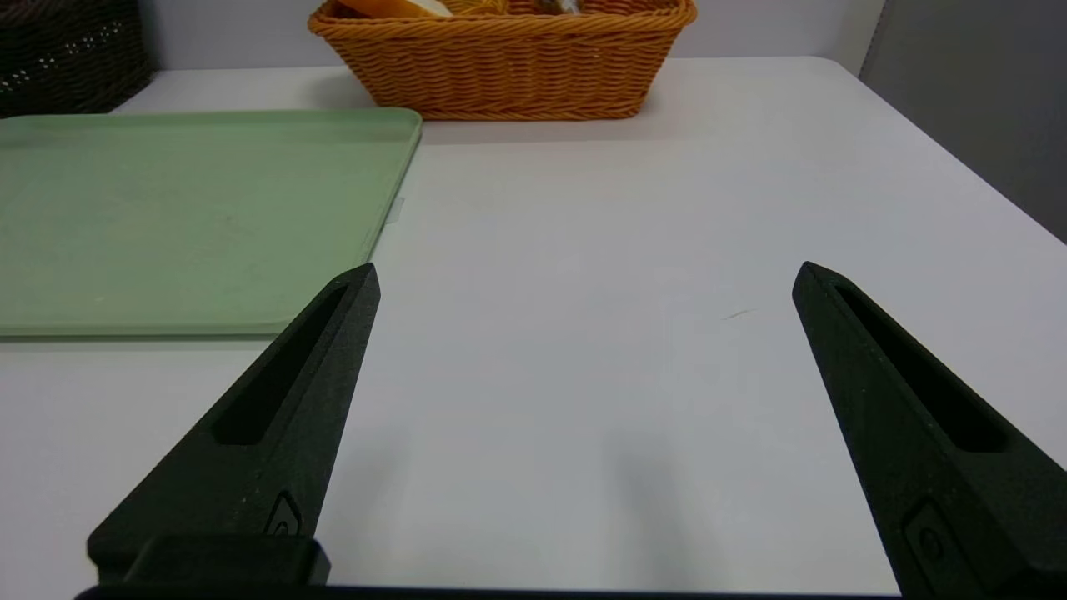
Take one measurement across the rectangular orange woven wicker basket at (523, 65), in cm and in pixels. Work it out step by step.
Actual span ≈ 24.5 cm
Edge pixels: (344, 60), (663, 60)
Span in pixels = 663 - 344 = 319 px
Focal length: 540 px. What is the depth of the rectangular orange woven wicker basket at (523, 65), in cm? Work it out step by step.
Depth = focal length × actual span / span in pixels = 540 × 24.5 / 319 = 41.5 cm
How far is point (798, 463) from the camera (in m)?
0.21
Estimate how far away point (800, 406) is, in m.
0.23
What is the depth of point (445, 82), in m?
0.43
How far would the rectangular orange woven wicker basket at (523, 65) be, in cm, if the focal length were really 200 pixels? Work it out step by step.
Depth = focal length × actual span / span in pixels = 200 × 24.5 / 319 = 15.4 cm
